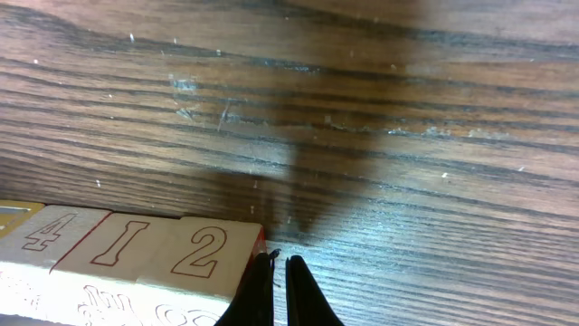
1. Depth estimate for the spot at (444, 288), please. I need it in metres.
Approximately 0.101 m.
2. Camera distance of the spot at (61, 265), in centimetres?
I'd estimate 9.2 cm.
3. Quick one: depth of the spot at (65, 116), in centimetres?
It's roughly 9.4 cm from the lens.
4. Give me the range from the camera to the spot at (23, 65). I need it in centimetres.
It's about 8.7 cm away.
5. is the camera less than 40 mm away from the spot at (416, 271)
No
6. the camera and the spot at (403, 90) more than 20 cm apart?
No
